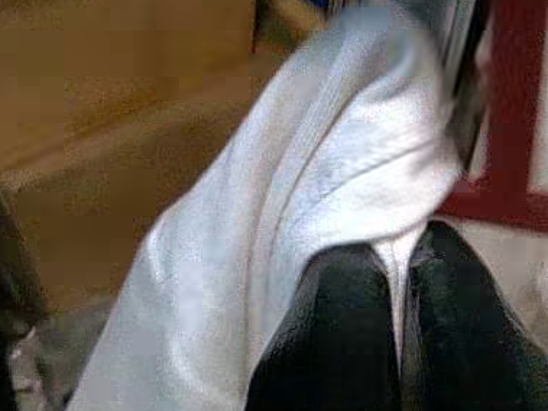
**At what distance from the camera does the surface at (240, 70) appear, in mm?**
Roughly 943 millimeters from the viewpoint.

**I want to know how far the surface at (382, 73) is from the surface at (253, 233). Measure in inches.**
approx 1.5 inches

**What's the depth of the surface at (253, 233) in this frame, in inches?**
I'd estimate 4.3 inches.

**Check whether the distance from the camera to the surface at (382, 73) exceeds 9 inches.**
No.

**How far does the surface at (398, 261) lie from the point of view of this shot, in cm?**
Depth: 8.1 centimeters.

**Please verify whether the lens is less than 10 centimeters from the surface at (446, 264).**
Yes.

